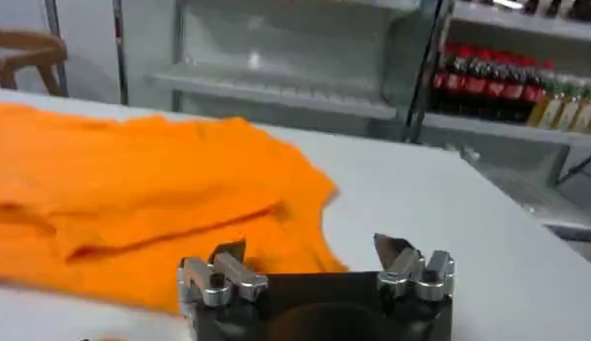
Q: Give an estimate of the distance between the spot at (447, 181) and the spot at (154, 262). In mm, please.
A: Around 379 millimetres
Q: So which is further, the spot at (154, 262) or the spot at (447, 181)?
A: The spot at (447, 181)
Q: The spot at (589, 244) vs the spot at (527, 170), which is nearer the lens?
A: The spot at (589, 244)
Q: What is the distance between the camera and the spot at (533, 126)? In mm, please.
A: Around 1156 millimetres
Q: Please tell me the depth of the spot at (74, 153) as seen from the camera. In mm, please.
A: Around 374 millimetres
Q: Tell me how far it is between the spot at (74, 153) and the spot at (589, 244). In mm, please.
A: Around 1710 millimetres
Q: In this picture, how far from the camera is the spot at (46, 165)? In mm, please.
A: Around 342 millimetres
Q: How far apart, point to point, are the spot at (46, 165) and the spot at (527, 170)? In mm, please.
A: Around 1919 millimetres
